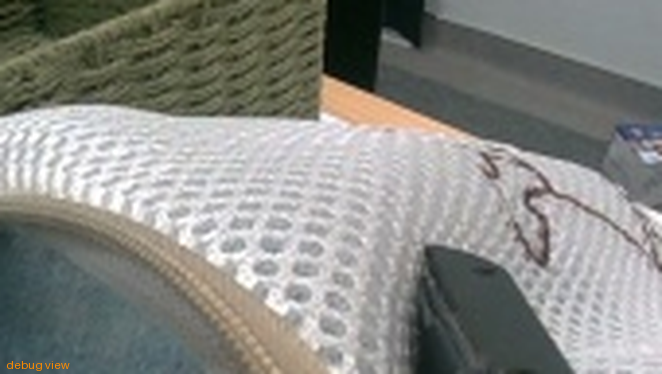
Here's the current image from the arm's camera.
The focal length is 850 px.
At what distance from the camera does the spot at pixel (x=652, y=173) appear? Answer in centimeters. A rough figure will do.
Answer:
roughly 142 cm
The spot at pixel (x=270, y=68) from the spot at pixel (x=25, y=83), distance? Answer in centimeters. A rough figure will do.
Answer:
roughly 13 cm
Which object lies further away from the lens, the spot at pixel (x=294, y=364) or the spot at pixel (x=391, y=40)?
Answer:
the spot at pixel (x=391, y=40)
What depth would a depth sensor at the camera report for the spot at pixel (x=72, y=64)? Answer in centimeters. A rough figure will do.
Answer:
roughly 32 cm
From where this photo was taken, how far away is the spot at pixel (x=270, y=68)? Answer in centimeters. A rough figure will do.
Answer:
roughly 41 cm
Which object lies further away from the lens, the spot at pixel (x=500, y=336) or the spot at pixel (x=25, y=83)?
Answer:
the spot at pixel (x=25, y=83)
